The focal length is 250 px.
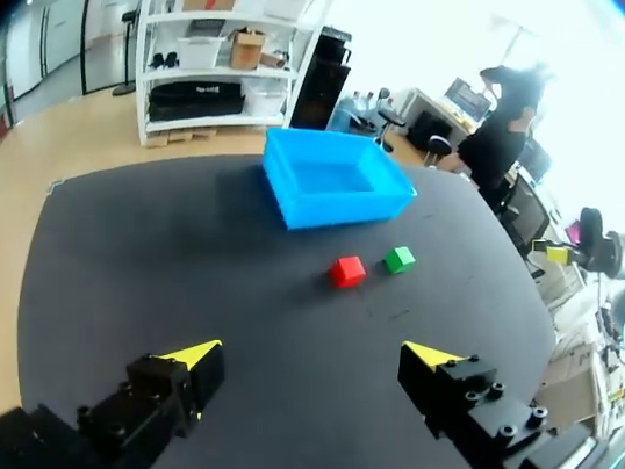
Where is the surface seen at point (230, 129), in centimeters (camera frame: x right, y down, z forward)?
(-64.3, -84.7, 174.5)

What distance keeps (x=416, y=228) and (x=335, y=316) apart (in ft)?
0.87

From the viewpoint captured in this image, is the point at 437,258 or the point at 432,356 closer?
the point at 432,356

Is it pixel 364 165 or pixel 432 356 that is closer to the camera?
pixel 432 356

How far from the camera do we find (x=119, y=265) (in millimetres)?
233

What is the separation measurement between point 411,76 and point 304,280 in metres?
2.70

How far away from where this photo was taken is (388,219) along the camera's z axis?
0.43m

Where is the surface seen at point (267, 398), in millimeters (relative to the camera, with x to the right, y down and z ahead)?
(-46, 165, 204)

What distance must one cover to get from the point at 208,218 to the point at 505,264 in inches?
28.35

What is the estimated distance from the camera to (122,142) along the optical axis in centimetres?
134.0

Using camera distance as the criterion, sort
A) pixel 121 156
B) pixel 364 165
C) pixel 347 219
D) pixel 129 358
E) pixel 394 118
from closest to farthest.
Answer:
pixel 129 358
pixel 347 219
pixel 364 165
pixel 121 156
pixel 394 118

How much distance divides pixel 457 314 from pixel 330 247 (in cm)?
24.8

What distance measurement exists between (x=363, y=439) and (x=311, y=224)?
295 mm

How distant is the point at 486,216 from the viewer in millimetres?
644

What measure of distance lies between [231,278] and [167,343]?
0.11 meters

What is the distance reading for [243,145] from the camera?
1655 mm

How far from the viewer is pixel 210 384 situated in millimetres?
84

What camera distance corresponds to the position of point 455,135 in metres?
2.31

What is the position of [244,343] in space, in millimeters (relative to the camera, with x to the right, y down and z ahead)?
(-73, 114, 234)

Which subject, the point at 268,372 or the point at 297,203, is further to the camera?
the point at 297,203

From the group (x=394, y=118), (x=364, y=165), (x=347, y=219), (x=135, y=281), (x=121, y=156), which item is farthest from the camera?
(x=394, y=118)

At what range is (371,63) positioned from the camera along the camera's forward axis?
1809 millimetres

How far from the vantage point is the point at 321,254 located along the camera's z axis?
0.34m
